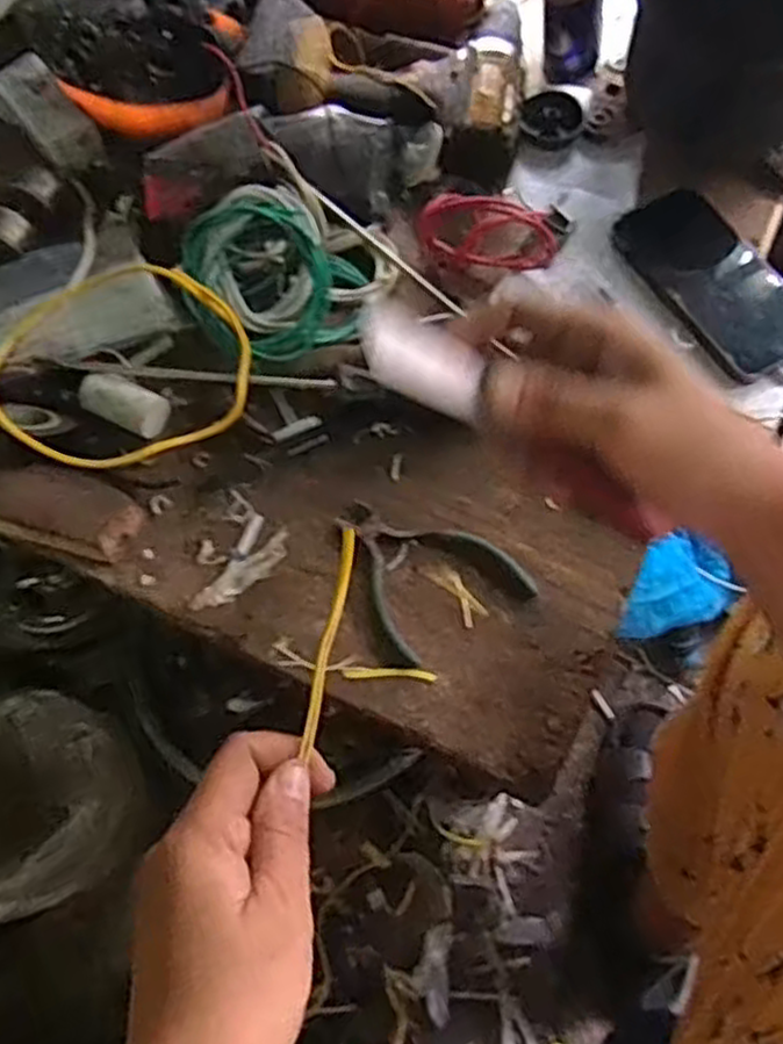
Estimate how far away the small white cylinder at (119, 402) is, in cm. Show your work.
Edges: (80, 382), (167, 425)
Actual size parallel to the image plane: about 6.6 cm
Apparent size = sqrt((167 - 80)^2 + (425 - 382)^2) = 97 px
Focal length: about 840 px
Depth = focal length * actual size / apparent size = 840 * 6.6 / 97 = 57.2 cm
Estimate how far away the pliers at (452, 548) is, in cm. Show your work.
Edges: (366, 584), (536, 584)
Actual size parallel to the image plane: about 10.8 cm
Apparent size = 536 - 366 = 170 px
Depth = focal length * actual size / apparent size = 840 * 10.8 / 170 = 53.4 cm
